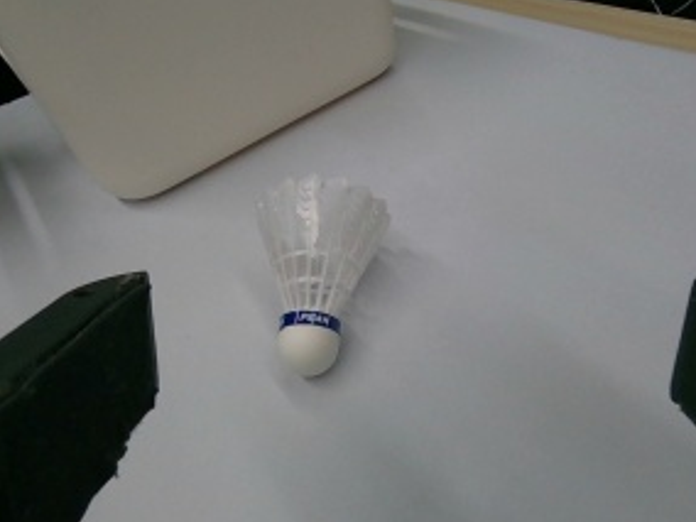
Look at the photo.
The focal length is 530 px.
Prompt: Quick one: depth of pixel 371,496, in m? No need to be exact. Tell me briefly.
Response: From where the picture was taken, pixel 371,496 is about 0.19 meters away.

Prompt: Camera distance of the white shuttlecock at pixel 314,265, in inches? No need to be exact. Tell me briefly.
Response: The distance between the lens and the white shuttlecock at pixel 314,265 is 9 inches.

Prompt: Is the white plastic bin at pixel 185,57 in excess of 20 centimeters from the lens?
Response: yes

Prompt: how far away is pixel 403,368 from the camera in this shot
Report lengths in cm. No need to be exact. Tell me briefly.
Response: Pixel 403,368 has a depth from the camera of 22 centimeters.

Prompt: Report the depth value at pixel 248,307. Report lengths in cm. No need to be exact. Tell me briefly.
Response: In camera coordinates, pixel 248,307 has a depth of 26 centimeters.

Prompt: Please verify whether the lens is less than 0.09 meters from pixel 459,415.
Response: no

